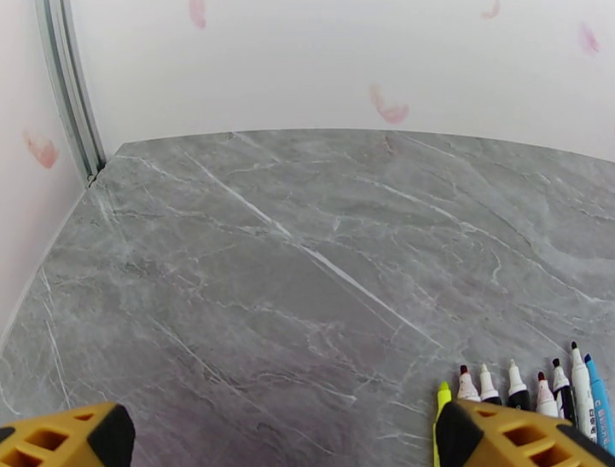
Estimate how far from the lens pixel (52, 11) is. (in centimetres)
I'd estimate 26.5 centimetres.
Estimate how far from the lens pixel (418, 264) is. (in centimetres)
I'd estimate 26.7 centimetres.
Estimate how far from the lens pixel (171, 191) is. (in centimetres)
I'd estimate 34.2 centimetres.
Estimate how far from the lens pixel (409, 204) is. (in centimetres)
I'd estimate 32.4 centimetres.
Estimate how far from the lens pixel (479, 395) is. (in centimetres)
I'd estimate 18.0 centimetres.
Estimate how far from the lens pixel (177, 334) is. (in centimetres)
I'd estimate 21.8 centimetres.
